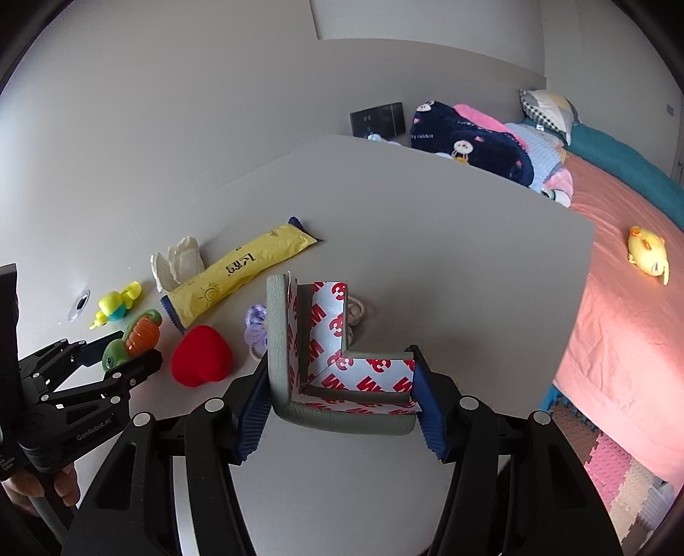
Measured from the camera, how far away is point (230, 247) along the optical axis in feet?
0.863

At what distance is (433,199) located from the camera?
0.262 meters

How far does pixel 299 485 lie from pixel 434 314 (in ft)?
0.444

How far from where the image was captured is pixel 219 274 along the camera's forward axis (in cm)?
19.5

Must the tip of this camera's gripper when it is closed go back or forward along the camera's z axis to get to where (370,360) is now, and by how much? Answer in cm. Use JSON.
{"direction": "back", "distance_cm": 2.9}

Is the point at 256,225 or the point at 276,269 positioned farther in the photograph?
the point at 256,225

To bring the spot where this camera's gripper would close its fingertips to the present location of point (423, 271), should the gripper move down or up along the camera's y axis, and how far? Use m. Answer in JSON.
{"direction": "up", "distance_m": 0.050}

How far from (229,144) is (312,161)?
0.488 ft

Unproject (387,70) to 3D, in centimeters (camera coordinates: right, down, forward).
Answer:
(10.9, -51.5, 45.6)

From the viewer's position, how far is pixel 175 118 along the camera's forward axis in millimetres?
279

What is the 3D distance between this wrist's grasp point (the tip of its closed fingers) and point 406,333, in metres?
0.054

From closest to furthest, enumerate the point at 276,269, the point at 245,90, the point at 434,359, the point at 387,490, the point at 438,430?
1. the point at 438,430
2. the point at 387,490
3. the point at 434,359
4. the point at 276,269
5. the point at 245,90

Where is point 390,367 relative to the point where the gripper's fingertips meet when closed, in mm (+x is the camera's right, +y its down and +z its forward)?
(18, -6, -31)

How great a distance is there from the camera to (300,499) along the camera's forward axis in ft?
0.344

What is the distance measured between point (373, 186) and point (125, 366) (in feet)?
1.012

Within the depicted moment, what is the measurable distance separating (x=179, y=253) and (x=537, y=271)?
341 mm

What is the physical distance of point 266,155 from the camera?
0.422m

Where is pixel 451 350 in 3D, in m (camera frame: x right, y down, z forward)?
(0.068, 0.039, 0.150)

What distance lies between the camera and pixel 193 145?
32.6cm

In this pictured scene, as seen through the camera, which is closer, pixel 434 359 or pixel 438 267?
pixel 434 359

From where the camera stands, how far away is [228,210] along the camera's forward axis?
326mm

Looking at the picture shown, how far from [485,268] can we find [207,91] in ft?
1.472

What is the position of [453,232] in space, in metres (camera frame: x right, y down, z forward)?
(0.103, -0.052, 0.222)

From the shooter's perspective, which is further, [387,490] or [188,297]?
[188,297]

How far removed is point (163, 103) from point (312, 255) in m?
0.347

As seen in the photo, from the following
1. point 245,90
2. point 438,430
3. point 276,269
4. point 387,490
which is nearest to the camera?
point 438,430

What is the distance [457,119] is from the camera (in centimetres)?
46.7
